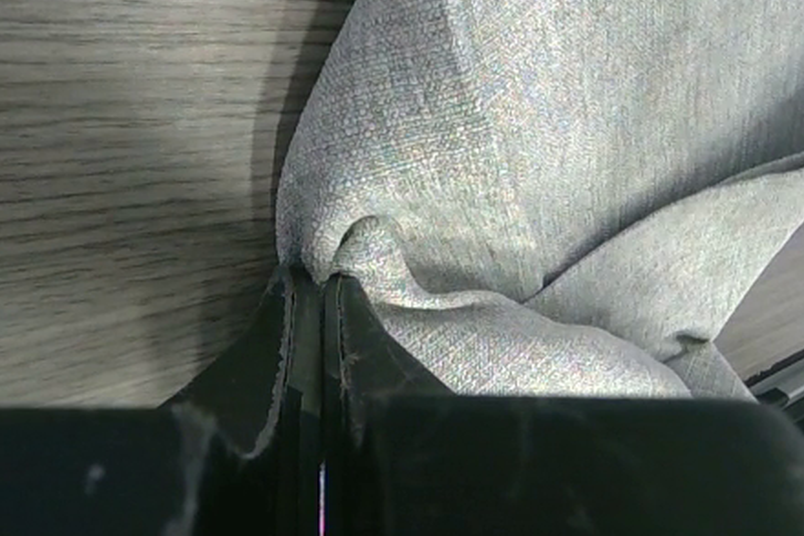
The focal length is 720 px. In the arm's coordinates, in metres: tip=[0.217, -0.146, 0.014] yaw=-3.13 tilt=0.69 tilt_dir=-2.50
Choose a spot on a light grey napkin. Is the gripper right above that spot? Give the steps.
Light grey napkin: at (614, 59)
Going straight down, the gripper lands at: (302, 269)
Offset right in the image ≈ 0.093 m
Offset up in the image ≈ 0.032 m
Image right, in the arm's axes = (cos(yaw), sin(yaw)) = (cos(-3.13), sin(-3.13)) = (-1.000, -0.012)
Image up, in the arm's axes = (-sin(yaw), cos(yaw)) = (0.012, -1.000)
Move = offset right * image right + offset up * image up = 0.093 * (-1.000, -0.012) + 0.032 * (0.012, -1.000) = (-0.093, -0.033) m
Goal = tip + move = (0.217, -0.146) + (-0.093, -0.033) = (0.124, -0.179) m
Length of the move = sqrt((-0.093)^2 + (-0.033)^2) = 0.099 m
Lined up (within 0.02 m)? 0.099 >= 0.02, so no
